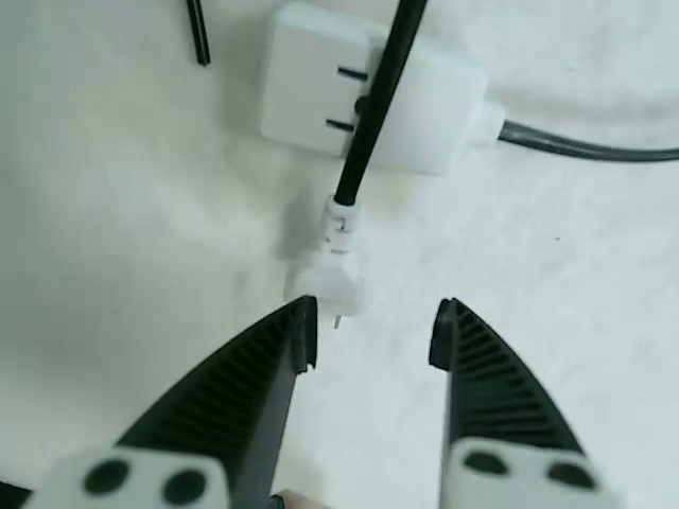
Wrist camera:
Give the depth of the white two-prong plug seen at (330, 284) relative to the camera.
=> 13 centimetres
What's the depth to the point at (48, 153)?
=> 13 centimetres
How much distance separates the camera from the white table seen at (118, 244)?
=> 15 centimetres
Say whether the point at (641, 485) sits closer to the lens than the white outlet socket seen at (302, 74) does. Yes or no?
=> No
